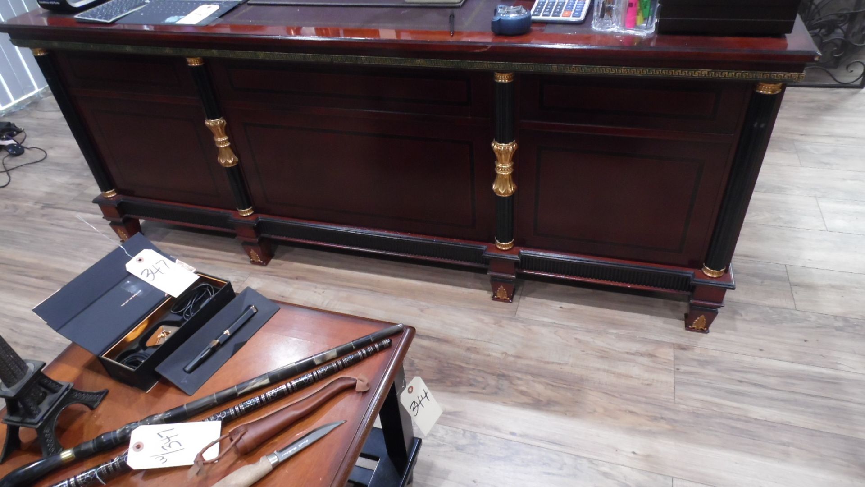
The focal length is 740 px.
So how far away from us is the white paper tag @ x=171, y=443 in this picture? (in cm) 84.0
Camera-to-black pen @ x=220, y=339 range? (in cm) 96.6
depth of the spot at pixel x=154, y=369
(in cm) 92.4
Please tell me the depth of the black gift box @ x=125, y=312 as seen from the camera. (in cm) 96.1
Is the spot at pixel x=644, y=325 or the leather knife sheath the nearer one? leather knife sheath
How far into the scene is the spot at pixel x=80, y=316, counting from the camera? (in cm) 94.6
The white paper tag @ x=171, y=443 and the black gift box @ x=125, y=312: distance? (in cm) 21.0
